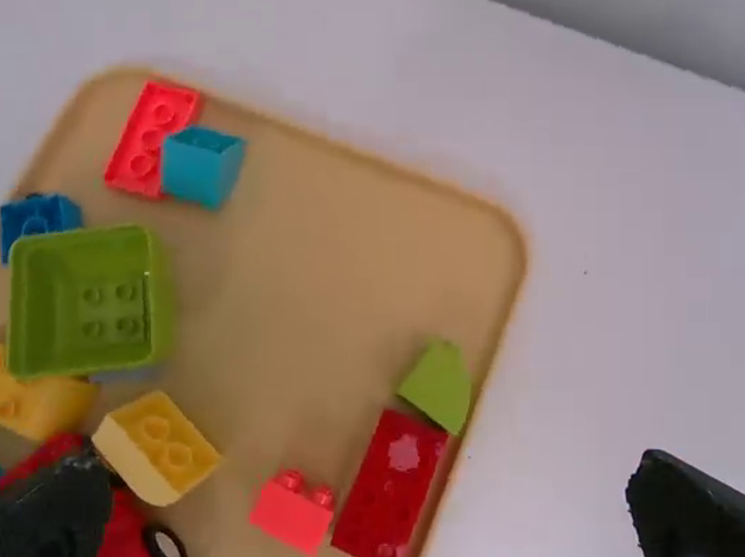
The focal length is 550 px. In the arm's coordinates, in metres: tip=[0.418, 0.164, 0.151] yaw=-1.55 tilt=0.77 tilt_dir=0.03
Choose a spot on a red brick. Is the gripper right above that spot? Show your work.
Red brick: pixel (390, 492)
Spot straight below the gripper: (368, 467)
Gap right in the picture ≈ 0.010 m
Gap up in the picture ≈ -0.010 m
Picture right, in the arm's axes = (cos(yaw), sin(yaw)) = (cos(-1.55), sin(-1.55)) = (0.021, -1.000)
Picture up, in the arm's axes = (-sin(yaw), cos(yaw)) = (1.000, 0.021)
Move = gap right × picture right + gap up × picture up = 0.010 × (0.021, -1.000) + (-0.010) × (1.000, 0.021) = (-0.010, -0.010) m
New position = tip + move = (0.418, 0.164) + (-0.010, -0.010) = (0.408, 0.154) m
Length of the move = √((-0.010)² + (-0.010)²) = 0.014 m
Lined up (within 0.02 m)? 0.014 < 0.02, so yes
